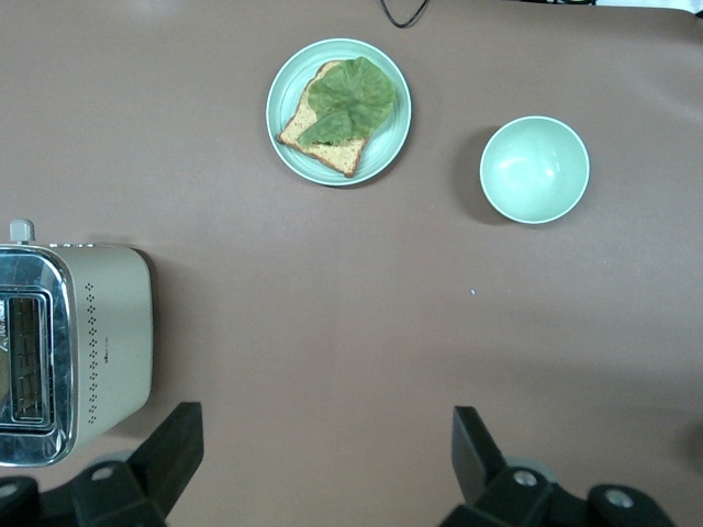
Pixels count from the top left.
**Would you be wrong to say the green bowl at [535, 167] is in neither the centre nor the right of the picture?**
yes

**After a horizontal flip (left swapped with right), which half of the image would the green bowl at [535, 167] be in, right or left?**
left

